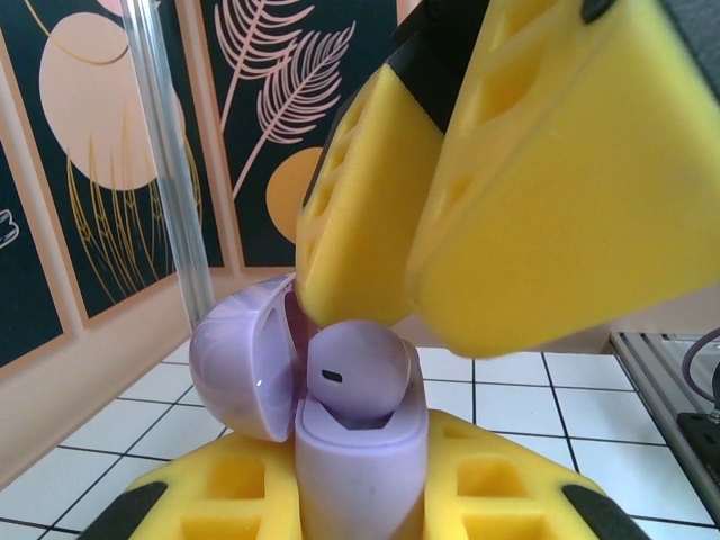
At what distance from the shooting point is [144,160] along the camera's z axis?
74.0 centimetres

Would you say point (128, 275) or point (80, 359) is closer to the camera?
point (80, 359)

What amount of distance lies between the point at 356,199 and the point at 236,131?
2.361ft

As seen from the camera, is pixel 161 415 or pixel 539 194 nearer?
pixel 539 194

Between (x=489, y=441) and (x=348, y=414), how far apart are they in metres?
0.026

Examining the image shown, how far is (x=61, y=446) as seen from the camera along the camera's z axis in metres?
0.543

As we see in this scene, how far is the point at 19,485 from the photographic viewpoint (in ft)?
1.594

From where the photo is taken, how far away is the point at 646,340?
676 millimetres

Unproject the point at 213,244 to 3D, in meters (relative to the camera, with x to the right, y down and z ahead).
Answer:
(-0.270, -0.052, 0.831)

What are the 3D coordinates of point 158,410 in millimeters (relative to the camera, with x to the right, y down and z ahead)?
(-271, 187, 600)

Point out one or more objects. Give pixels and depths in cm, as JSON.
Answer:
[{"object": "upright lilac charging case", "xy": [360, 450], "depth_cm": 5.8}]

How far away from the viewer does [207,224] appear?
820 mm

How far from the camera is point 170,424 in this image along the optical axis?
56.8cm

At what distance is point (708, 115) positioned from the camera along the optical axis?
4.3cm

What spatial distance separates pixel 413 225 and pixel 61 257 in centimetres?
63.6

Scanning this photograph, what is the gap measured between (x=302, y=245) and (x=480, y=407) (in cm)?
51.7

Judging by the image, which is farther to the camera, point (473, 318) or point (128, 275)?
point (128, 275)

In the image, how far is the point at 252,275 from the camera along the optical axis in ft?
2.731
